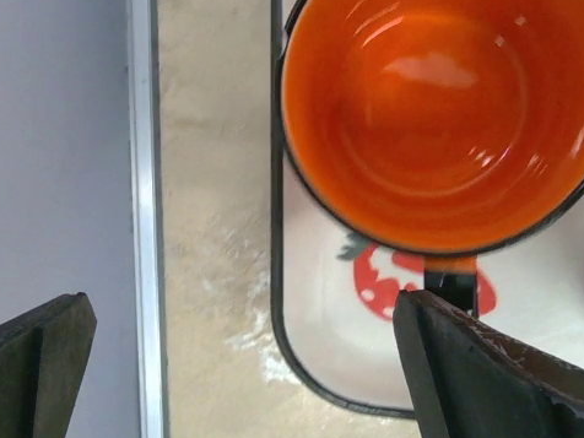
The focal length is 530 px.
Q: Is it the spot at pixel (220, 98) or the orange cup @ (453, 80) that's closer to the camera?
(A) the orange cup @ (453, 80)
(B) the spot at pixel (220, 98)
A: (A) the orange cup @ (453, 80)
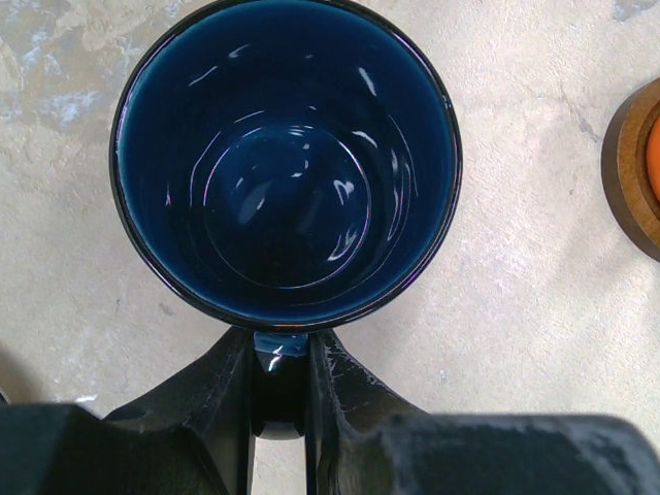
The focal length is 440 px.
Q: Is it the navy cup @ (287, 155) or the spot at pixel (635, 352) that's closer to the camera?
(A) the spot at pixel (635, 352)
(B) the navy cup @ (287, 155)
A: (B) the navy cup @ (287, 155)
